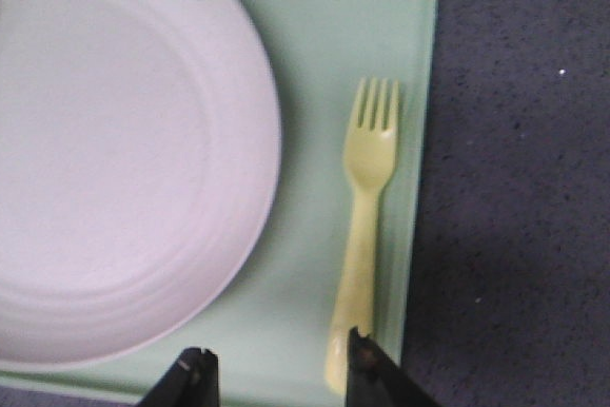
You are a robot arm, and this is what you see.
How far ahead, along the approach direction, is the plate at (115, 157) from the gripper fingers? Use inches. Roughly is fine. 6 in.
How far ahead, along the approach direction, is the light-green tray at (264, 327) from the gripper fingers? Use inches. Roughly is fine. 5 in.
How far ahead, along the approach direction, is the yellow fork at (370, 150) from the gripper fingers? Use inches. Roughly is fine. 6 in.
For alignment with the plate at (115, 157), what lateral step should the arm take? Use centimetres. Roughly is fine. Roughly 8 cm left for the plate at (115, 157).
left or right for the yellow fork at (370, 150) Easy: right.
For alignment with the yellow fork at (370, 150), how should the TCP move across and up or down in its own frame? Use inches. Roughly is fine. Move 2 in right and 1 in up.
